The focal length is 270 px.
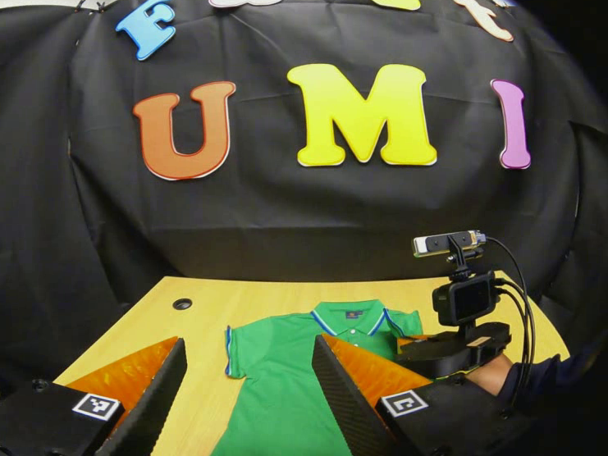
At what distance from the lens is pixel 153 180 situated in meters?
0.641

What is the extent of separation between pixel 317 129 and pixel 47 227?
0.799 meters

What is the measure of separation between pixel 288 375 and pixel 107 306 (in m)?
0.713

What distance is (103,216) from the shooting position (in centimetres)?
64.9

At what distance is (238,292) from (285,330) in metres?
0.213

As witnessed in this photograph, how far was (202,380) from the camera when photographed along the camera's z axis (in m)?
0.351

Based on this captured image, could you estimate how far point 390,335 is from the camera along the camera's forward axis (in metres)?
0.462

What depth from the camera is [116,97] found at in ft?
1.793

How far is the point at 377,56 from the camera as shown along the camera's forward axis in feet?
1.701

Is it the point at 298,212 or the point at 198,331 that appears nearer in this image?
the point at 198,331

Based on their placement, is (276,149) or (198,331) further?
(276,149)

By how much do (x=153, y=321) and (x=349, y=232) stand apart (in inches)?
21.23

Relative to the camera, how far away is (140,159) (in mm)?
627

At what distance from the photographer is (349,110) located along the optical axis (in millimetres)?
572

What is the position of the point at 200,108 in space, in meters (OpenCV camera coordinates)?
(-0.259, -0.368, 0.594)

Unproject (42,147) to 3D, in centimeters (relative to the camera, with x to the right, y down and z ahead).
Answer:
(-70.6, -27.7, 41.7)

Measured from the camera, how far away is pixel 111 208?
645 mm

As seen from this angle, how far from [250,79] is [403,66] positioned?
402mm

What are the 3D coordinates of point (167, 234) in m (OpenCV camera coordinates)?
(-0.387, 0.018, 0.676)

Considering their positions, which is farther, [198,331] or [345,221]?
[345,221]

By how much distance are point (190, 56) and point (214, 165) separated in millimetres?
395
